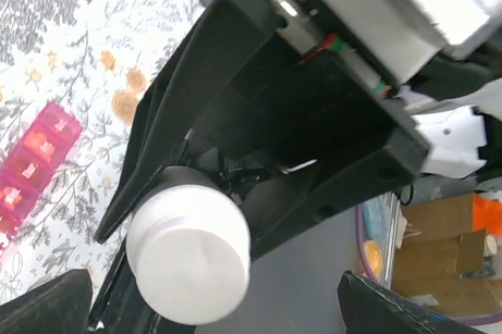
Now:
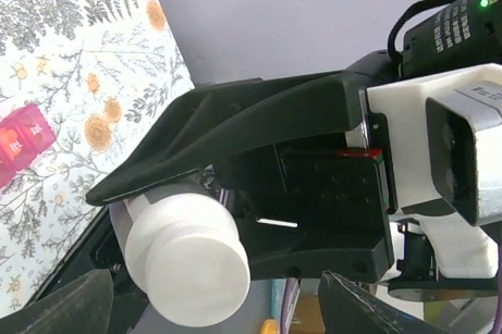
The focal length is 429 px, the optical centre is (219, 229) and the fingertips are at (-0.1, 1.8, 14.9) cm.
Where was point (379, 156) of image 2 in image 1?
[335, 41]
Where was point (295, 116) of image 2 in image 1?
[214, 60]
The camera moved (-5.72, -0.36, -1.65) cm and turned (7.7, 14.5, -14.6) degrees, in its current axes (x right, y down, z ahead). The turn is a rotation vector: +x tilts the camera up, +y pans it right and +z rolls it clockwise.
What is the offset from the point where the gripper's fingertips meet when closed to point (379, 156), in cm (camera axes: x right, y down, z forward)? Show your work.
Same point in image 1: (335, 41)
Lens distortion: small
Corrected for the turn = (335, 41) rotated by (-7.7, -14.5, 14.6) degrees = (255, 131)
Shift in x = 255 - 379 = -124 px
Pixels from centre = 255 - 219 = 36 px
Depth = (focal length × move right - pixels from centre × move ahead) / shift = (429 × (-5.72) - 36 × (-1.65)) / (-124) = (-2453.88 - (-59.4)) / (-124) = -2394.48 / (-124) = 19.3 cm
Right of the camera = (x - centre x) × depth / focal length = (379 - 219) × 19.3 / 429 = 7.2 cm
Down from the camera = (y - centre y) × depth / focal length = (156 - 229) × 19.3 / 429 = -3.3 cm
From the fingertips = (right, down, depth) - fingertips = (7.2, -3.3, 19.3) - (-0.1, 1.8, 14.9) = (7.3, -5.1, 4.4) cm
Between the fingers? no
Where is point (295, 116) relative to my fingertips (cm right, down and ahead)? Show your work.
Same point in image 1: (214, 60)
Lens distortion: small
Corrected for the turn = (214, 60) rotated by (-7.7, -14.5, 14.6) degrees = (142, 111)
Shift in x = 142 - 295 = -153 px
Pixels from centre = 142 - 219 = -77 px
Depth = (focal length × move right - pixels from centre × move ahead) / shift = (429 × (-5.72) - (-77) × (-1.65)) / (-153) = (-2453.88 - 127.05) / (-153) = -2580.93 / (-153) = 16.9 cm
Right of the camera = (x - centre x) × depth / focal length = (295 - 219) × 16.9 / 429 = 3.0 cm
Down from the camera = (y - centre y) × depth / focal length = (116 - 229) × 16.9 / 429 = -4.5 cm
From the fingertips = (right, down, depth) - fingertips = (3.0, -4.5, 16.9) - (-0.1, 1.8, 14.9) = (3.1, -6.3, 2.0) cm
Between the fingers? no
